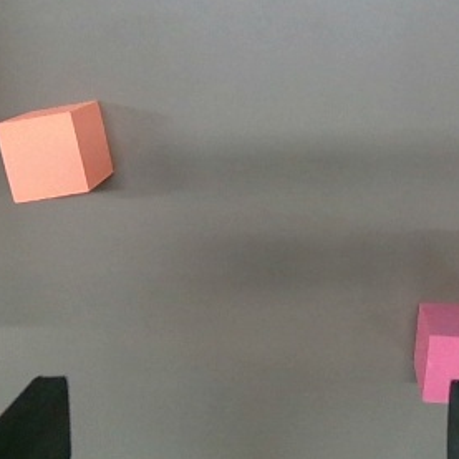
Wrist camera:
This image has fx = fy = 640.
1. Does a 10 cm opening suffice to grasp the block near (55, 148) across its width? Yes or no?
yes
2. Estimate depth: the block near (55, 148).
479 mm
